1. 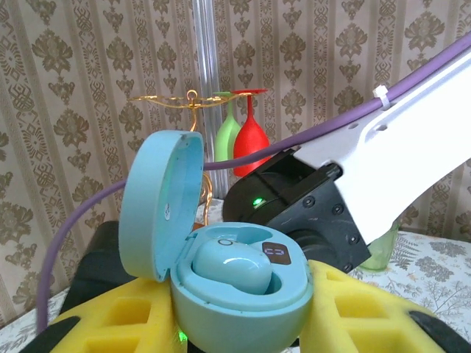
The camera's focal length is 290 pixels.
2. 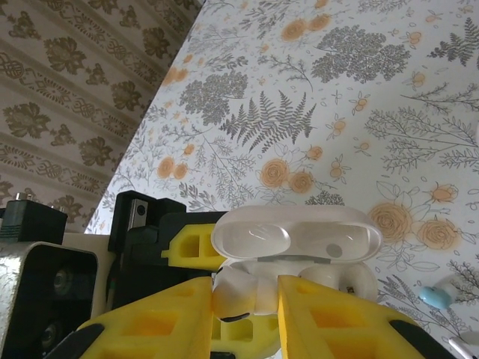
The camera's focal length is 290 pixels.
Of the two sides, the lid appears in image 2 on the right.
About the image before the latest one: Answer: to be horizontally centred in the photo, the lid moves right.
